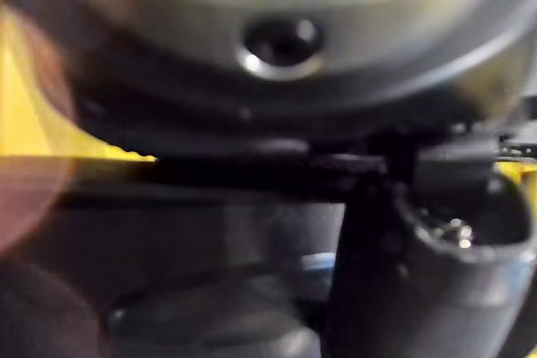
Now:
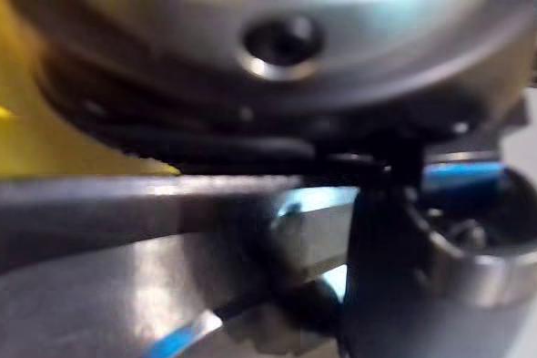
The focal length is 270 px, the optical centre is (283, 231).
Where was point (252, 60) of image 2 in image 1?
moved
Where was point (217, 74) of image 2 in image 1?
on the gripper
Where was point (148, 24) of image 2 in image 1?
on the gripper
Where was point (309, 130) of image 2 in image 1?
on the gripper
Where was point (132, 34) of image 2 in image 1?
on the gripper
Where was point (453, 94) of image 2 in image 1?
on the gripper
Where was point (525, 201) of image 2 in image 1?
on the gripper
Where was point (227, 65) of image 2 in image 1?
on the gripper
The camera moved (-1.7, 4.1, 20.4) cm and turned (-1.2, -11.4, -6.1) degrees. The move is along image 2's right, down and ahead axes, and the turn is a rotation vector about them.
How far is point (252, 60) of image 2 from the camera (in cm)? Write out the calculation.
In image 1: it moved, so can't triangulate
Depth: about 4.3 cm
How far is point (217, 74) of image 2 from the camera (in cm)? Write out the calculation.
In image 1: it moves with the camera, so can't triangulate
Depth: about 4.4 cm
